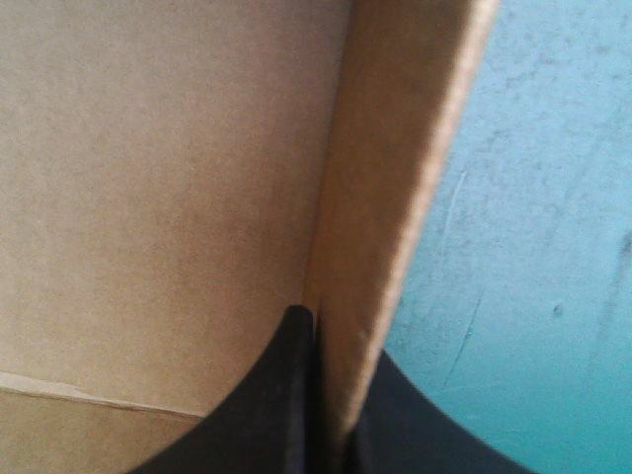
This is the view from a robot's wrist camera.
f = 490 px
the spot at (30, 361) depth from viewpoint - 0.198 metres
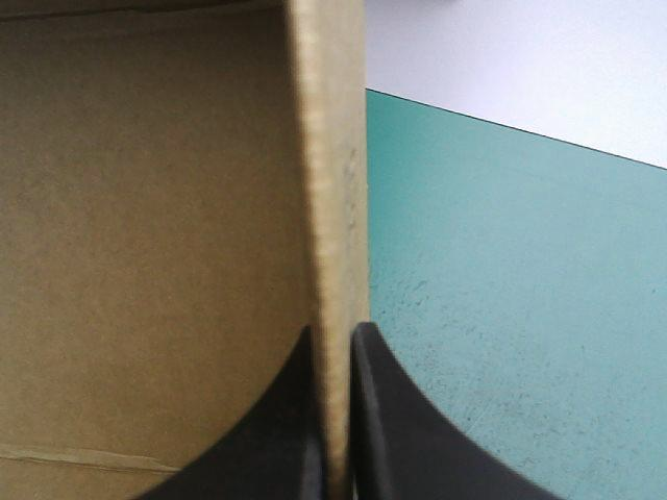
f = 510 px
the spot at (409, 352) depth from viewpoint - 0.458 metres
